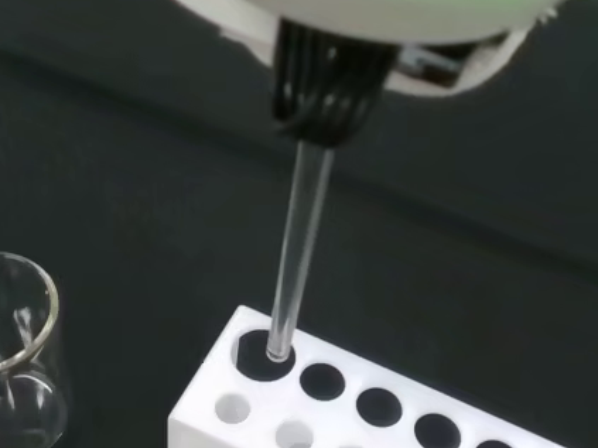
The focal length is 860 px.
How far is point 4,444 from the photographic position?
0.429 m

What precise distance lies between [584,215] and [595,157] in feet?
0.208

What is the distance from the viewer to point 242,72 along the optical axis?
0.674m

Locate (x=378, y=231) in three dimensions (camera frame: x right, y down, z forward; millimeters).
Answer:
(53, 5, 582)

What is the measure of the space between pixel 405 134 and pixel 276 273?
0.553ft

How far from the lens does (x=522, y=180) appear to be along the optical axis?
0.630m

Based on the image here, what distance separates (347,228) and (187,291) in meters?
0.119

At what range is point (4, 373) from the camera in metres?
0.381

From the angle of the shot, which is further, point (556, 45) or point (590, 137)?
point (556, 45)

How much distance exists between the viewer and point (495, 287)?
56.2cm

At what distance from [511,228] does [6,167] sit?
34.5cm

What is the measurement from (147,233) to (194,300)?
6.0cm

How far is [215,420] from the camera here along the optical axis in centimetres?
38.3

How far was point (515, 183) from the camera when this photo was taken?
0.628 m

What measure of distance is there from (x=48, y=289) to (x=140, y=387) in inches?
4.14

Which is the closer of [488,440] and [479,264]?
[488,440]

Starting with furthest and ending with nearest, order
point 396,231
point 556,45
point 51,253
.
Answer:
point 556,45, point 396,231, point 51,253

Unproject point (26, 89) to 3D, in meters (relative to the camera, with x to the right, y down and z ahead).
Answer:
(-0.197, -0.097, 0.632)

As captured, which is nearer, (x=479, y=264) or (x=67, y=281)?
(x=67, y=281)

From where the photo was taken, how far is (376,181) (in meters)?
0.613

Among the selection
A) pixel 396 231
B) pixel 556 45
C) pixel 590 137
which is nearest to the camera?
pixel 396 231

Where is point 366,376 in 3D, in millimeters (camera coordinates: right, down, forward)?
(32, 73, 409)

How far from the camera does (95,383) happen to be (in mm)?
483
